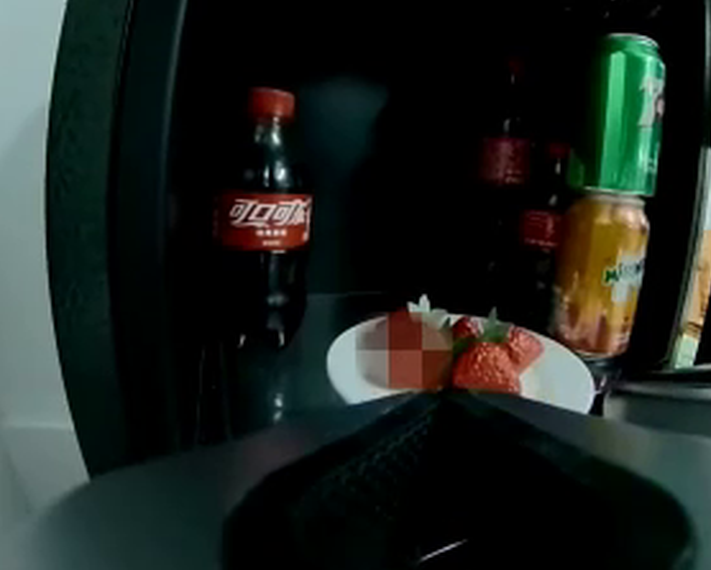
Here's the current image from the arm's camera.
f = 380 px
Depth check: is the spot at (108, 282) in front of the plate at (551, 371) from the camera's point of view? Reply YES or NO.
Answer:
YES
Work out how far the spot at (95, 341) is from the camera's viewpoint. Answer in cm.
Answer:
11.4 cm
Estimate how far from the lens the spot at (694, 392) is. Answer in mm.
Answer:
94 mm
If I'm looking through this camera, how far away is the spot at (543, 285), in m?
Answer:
0.284 m
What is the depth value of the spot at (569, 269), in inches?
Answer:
9.8 in
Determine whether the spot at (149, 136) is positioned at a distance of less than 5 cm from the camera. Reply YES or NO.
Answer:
NO
